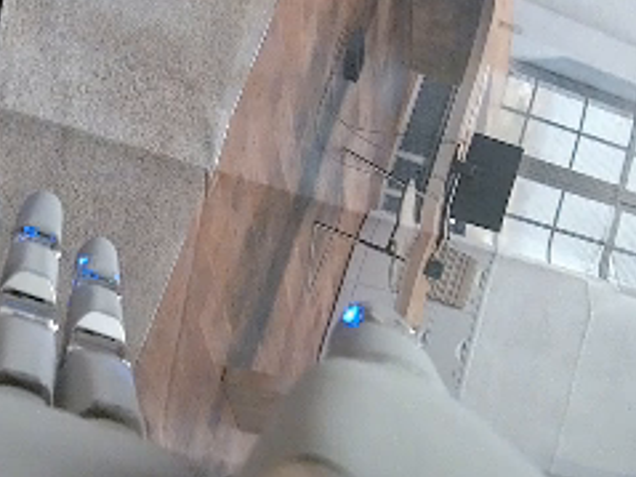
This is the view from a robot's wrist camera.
1. Estimate the camera's range to pixel 546,449. A rough figure will do.
~670 mm
2. Is the distance from the camera to pixel 427,169 smaller than the distance from the camera to pixel 195,299? Answer yes or no.
no
3. Estimate the distance that separates pixel 427,169 and pixel 283,147. A rough figure will do.
~140 mm
